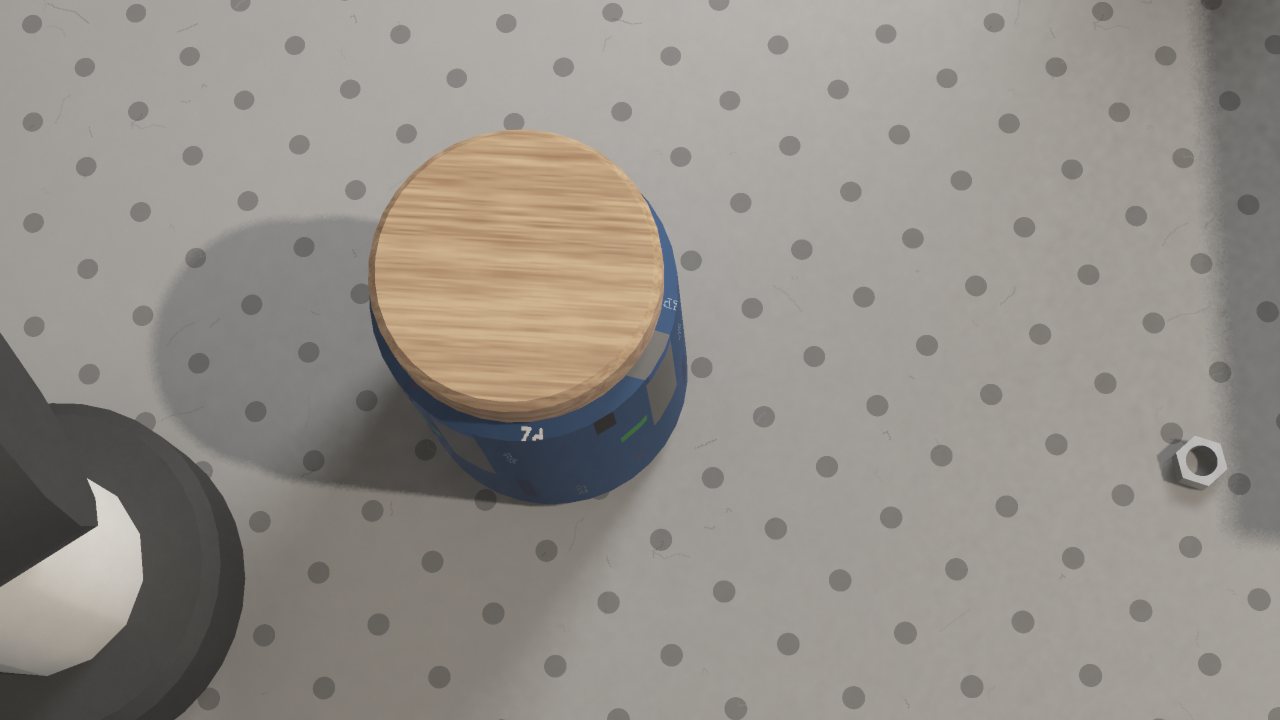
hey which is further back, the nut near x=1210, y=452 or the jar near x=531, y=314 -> The nut
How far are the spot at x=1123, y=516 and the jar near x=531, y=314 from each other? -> ~7.7 inches
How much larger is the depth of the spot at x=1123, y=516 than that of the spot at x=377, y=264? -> ~3.3 inches
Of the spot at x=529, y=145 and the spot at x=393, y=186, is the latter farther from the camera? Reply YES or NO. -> YES
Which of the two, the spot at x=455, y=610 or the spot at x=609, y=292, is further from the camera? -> The spot at x=455, y=610
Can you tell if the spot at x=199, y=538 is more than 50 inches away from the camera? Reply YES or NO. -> NO
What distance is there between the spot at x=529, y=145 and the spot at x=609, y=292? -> ~1.7 inches
